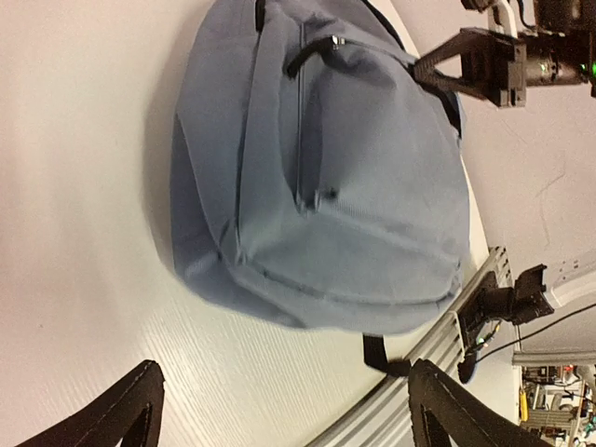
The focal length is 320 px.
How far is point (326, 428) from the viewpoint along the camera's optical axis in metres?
0.289

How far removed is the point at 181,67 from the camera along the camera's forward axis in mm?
277

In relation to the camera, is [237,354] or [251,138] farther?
[237,354]

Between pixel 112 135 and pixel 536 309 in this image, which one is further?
pixel 536 309

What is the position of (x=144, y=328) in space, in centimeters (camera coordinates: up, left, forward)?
(-8.5, 11.2, 21.7)

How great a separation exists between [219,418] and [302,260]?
0.536 feet

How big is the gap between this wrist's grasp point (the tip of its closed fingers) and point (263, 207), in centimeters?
11.2

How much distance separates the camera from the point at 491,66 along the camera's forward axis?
22.9 centimetres

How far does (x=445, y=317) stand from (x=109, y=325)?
46.8cm

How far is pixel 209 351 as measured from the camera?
0.242 metres

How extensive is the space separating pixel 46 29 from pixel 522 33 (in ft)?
1.528

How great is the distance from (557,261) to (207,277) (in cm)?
72.0

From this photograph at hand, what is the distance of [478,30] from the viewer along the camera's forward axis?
0.757ft

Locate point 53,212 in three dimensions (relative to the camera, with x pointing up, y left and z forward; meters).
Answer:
(0.004, 0.176, 0.192)

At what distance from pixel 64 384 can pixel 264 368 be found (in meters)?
0.172

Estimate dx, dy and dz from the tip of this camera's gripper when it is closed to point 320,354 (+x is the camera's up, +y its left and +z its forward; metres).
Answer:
(-0.089, -0.031, 0.212)

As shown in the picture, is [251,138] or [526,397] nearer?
[251,138]

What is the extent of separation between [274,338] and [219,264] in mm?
118

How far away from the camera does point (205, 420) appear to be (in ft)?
0.734

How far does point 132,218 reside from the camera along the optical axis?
22.9 centimetres

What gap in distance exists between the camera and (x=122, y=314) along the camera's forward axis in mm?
209

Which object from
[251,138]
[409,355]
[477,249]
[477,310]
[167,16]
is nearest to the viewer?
[251,138]

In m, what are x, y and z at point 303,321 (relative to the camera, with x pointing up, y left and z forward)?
(-0.074, -0.009, 0.217)

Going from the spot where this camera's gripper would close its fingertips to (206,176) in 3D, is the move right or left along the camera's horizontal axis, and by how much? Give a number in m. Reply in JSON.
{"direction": "left", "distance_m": 0.053}

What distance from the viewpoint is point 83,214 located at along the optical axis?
20.6 cm

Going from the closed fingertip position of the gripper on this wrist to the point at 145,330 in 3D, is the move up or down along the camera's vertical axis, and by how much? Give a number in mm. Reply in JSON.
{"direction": "down", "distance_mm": 35}

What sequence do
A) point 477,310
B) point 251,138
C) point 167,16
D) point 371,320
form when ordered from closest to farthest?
point 251,138 < point 371,320 < point 167,16 < point 477,310
